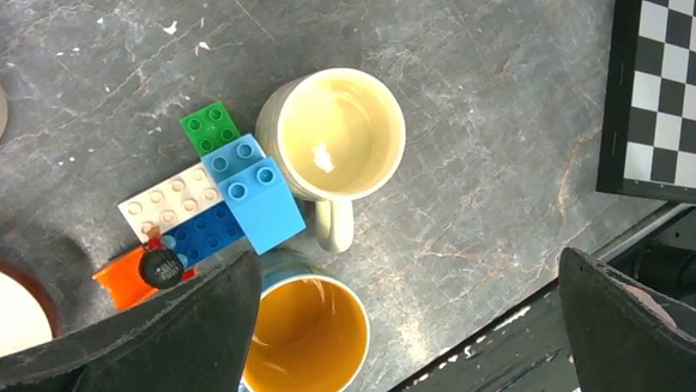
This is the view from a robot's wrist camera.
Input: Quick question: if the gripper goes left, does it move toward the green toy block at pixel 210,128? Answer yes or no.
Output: Yes.
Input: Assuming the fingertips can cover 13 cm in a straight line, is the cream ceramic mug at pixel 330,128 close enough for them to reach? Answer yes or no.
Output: No.
